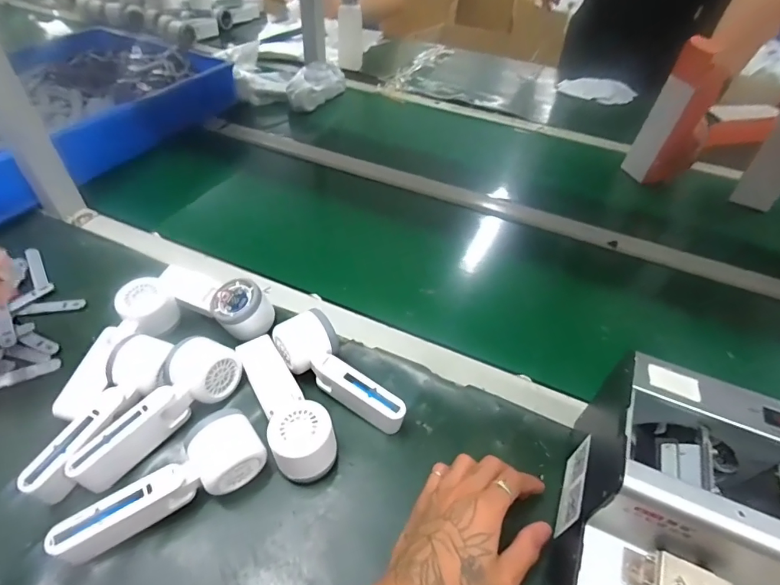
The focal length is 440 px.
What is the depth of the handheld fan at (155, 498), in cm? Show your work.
Endpoints: (62, 560), (256, 432)
Actual span ~ 20.4 cm
Apparent span = sqrt((256 - 62)**2 + (560 - 432)**2) = 232 px
Distance from the camera = focal length * actual span / apparent span = 440 * 20.4 / 232 = 38.7 cm
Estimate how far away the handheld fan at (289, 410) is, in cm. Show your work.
Endpoints: (263, 334), (316, 480)
Actual span ~ 15.7 cm
Apparent span = sqrt((316 - 263)**2 + (480 - 334)**2) = 155 px
Distance from the camera = focal length * actual span / apparent span = 440 * 15.7 / 155 = 44.6 cm
